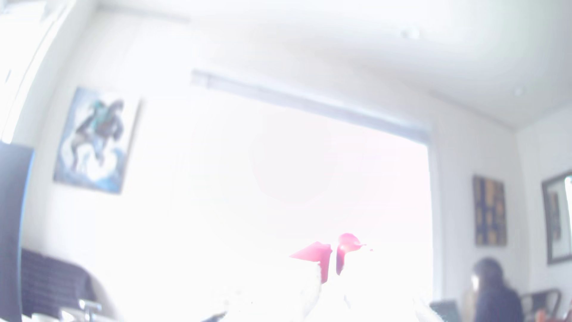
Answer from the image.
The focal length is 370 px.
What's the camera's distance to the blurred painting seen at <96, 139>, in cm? 144.2 centimeters
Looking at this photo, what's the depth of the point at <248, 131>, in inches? 70.8 inches
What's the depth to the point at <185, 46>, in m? 1.807 meters
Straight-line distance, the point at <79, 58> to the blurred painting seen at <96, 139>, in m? 0.512 meters
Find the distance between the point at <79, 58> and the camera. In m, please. 1.514 meters
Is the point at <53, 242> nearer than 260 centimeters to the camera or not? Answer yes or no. Yes
